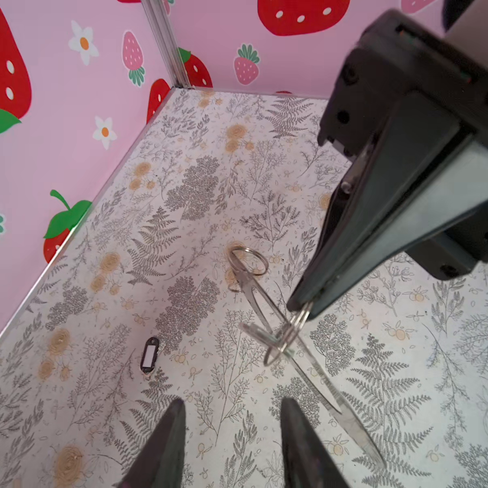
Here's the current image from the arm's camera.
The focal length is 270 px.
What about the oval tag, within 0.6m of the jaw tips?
Yes.

